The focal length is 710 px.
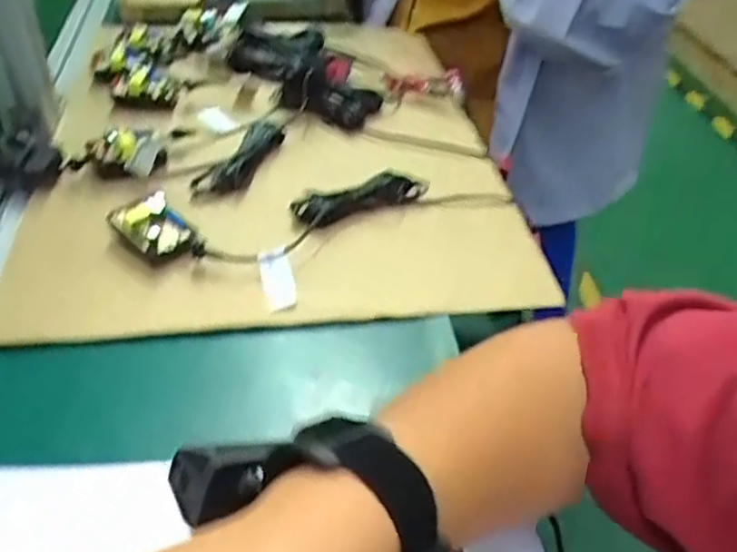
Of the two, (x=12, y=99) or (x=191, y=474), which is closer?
(x=191, y=474)

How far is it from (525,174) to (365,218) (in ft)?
2.233

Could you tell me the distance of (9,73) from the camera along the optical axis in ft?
1.914

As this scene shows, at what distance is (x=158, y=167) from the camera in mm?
586

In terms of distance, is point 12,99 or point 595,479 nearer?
point 595,479

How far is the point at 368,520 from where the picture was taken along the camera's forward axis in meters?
0.218

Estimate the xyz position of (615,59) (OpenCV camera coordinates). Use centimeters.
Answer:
(29.8, -26.1, 85.0)

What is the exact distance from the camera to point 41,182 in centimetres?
56.0

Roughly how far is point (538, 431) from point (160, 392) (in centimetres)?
22.9

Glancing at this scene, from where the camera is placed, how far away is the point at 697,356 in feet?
0.905

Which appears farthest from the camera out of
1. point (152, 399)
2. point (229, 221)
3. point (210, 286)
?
point (229, 221)

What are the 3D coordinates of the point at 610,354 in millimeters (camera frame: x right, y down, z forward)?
(99, 32, 288)

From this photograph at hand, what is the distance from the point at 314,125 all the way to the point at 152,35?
229 mm

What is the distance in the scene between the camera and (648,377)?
27.8cm

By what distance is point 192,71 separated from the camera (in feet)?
2.416

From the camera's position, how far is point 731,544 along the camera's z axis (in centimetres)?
25.2

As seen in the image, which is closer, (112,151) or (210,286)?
(210,286)

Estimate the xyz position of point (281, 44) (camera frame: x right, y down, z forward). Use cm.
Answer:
(-9.6, -25.6, 77.9)

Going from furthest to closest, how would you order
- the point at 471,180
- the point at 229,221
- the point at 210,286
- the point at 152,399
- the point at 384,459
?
the point at 471,180
the point at 229,221
the point at 210,286
the point at 152,399
the point at 384,459

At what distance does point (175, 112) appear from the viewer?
0.679 metres

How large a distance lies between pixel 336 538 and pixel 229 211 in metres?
0.370

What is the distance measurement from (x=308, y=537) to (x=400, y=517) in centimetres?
3.2

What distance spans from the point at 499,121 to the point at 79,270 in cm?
58.6
